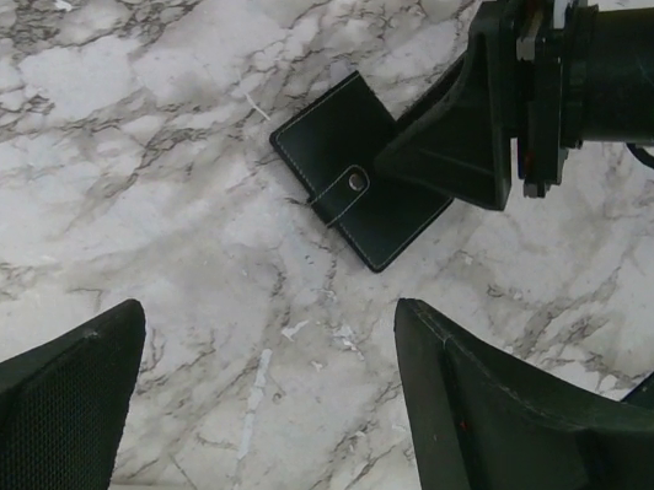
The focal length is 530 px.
Query: How distant is the spot at pixel [494, 157] from the spot at pixel [160, 225]? Measure in millimetres. Digits only.
Result: 178
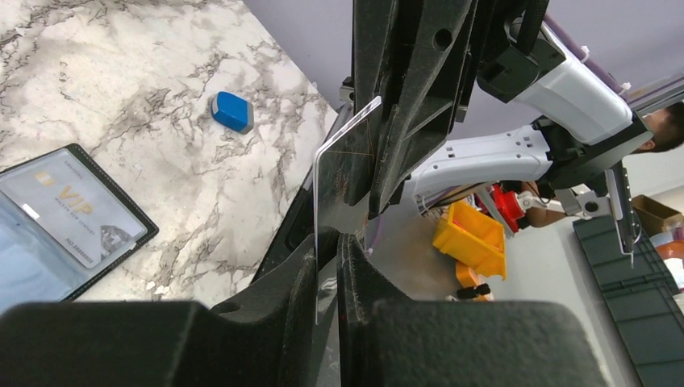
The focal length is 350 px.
Query: How distant is the spot at pixel [31, 77] from the spot at pixel [573, 280]? Measure in millimetres. Digits only.
Result: 2741
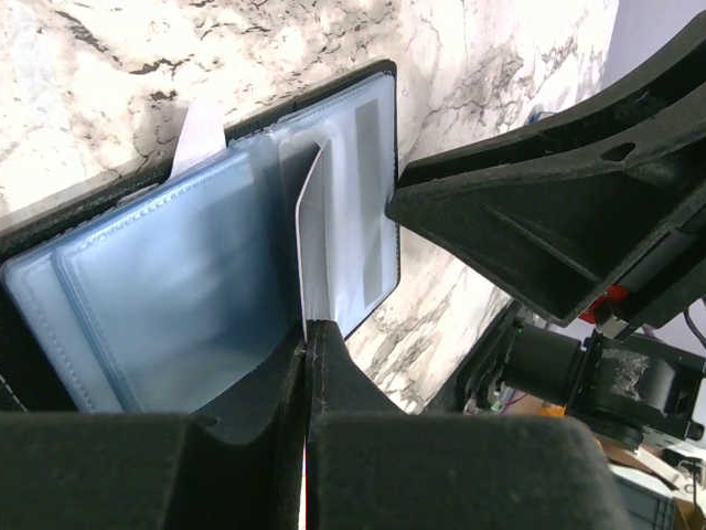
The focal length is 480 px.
Query: How distant is the spot at pixel [82, 160] from the spot at pixel [670, 214]? Measure in millimetres. Digits only.
Result: 162
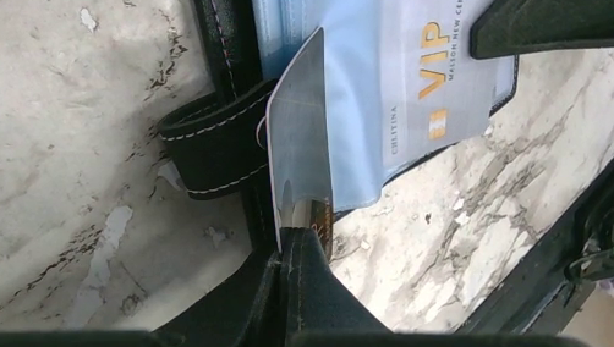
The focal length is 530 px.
Query: How distant is the spot at pixel [253, 25] from the spot at pixel [461, 282]? Measure in millimetres. Digits only.
Result: 198
